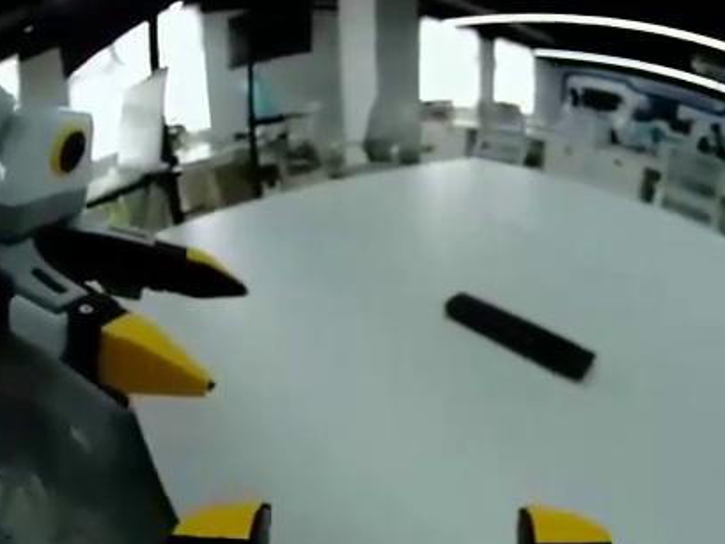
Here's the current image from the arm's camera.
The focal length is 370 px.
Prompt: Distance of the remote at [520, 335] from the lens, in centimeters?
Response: Depth: 30.6 cm.

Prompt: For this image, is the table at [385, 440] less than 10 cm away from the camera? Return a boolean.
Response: false

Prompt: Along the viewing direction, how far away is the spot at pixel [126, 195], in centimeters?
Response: Around 78.6 cm.

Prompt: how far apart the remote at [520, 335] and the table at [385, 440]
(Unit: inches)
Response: Around 6.2 in, point to point.

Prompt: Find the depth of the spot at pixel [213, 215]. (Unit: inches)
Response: About 28.7 in from the camera.

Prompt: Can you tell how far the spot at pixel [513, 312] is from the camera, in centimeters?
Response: Depth: 35.6 cm.

